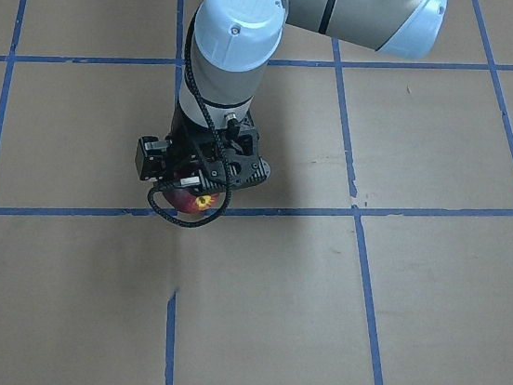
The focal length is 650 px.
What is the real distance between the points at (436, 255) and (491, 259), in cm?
7.0
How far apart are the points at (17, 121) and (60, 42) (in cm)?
14.5
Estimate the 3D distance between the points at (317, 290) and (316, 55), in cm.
35.9
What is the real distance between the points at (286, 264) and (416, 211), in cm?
19.3
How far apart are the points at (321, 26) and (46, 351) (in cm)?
49.0
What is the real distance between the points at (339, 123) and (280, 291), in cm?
26.4
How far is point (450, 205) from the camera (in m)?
0.875
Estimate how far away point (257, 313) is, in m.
0.794
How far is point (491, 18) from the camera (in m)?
1.040
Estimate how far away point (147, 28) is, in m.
0.996
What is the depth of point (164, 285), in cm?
80.5
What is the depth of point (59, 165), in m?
0.877
